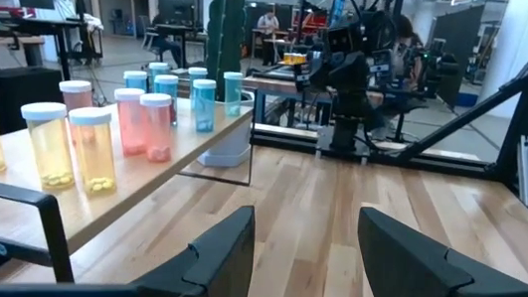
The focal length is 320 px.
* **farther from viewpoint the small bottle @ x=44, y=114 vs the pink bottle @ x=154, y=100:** the pink bottle
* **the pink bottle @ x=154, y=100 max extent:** 0.063 m
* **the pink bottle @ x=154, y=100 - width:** 0.023 m
